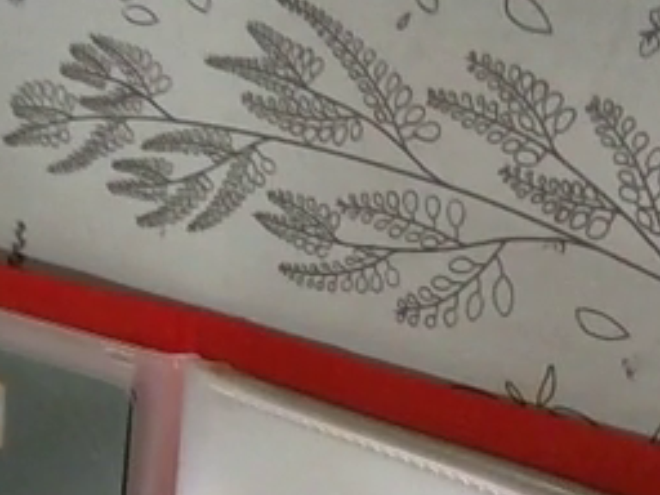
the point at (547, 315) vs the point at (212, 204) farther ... the point at (212, 204)
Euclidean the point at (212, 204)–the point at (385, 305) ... 3.0 cm
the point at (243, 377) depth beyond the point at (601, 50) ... 2.3 cm
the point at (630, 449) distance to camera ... 11.4 cm
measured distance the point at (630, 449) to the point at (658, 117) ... 3.8 cm
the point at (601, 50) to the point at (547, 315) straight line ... 3.1 cm
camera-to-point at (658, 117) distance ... 11.1 cm
